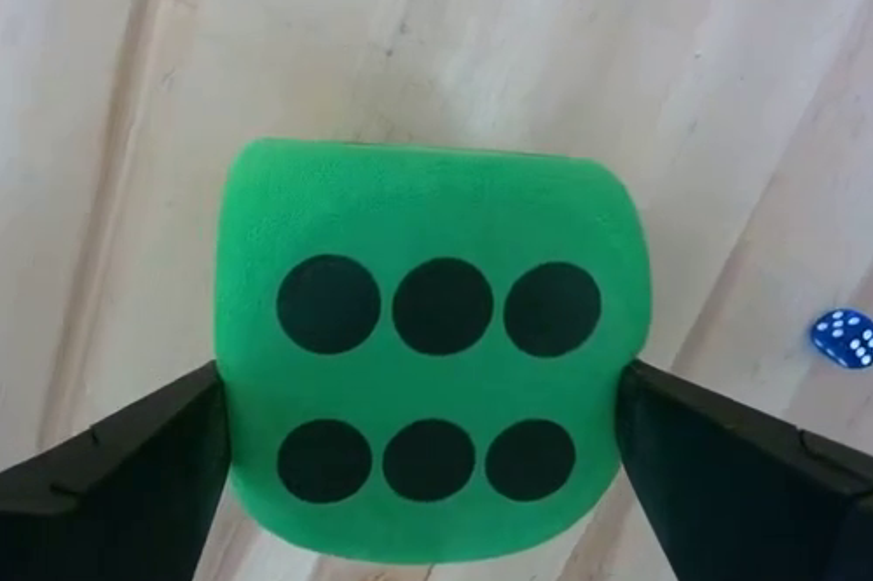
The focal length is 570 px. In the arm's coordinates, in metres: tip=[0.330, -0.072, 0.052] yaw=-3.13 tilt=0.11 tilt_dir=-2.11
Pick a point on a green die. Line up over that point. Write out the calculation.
Green die: at (433, 269)
Where the gripper would land: (427, 378)
Offset right in the image ≈ -0.002 m
Offset up in the image ≈ 0.025 m
Image right, in the arm's axes = (cos(yaw), sin(yaw)) = (cos(-3.13), sin(-3.13)) = (-1.000, -0.012)
Image up, in the arm's axes = (-sin(yaw), cos(yaw)) = (0.012, -1.000)
Move = offset right × image right + offset up × image up = -0.002 × (-1.000, -0.012) + 0.025 × (0.012, -1.000) = (0.002, -0.025) m
Goal = tip + move = (0.330, -0.072) + (0.002, -0.025) = (0.332, -0.097) m
Distance to move = √(0.002² + (-0.025)²) = 0.025 m
Lined up already (within 0.02 m)? 0.025 ≥ 0.02, so no
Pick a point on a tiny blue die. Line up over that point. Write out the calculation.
Tiny blue die: at (849, 337)
Where the gripper would land: (427, 378)
Offset right in the image ≈ 0.144 m
Offset up in the image ≈ -0.017 m (measured in the arm's xy plane; from this camera angle, the point appears above the landing spot)
Image right, in the arm's axes = (cos(yaw), sin(yaw)) = (cos(-3.13), sin(-3.13)) = (-1.000, -0.012)
Image up, in the arm's axes = (-sin(yaw), cos(yaw)) = (0.012, -1.000)
Move = offset right × image right + offset up × image up = 0.144 × (-1.000, -0.012) + (-0.017) × (0.012, -1.000) = (-0.144, 0.015) m
Goal = tip + move = (0.330, -0.072) + (-0.144, 0.015) = (0.186, -0.057) m
Distance to move = √((-0.144)² + 0.015²) = 0.145 m
Lined up already (within 0.02 m)? 0.145 ≥ 0.02, so no
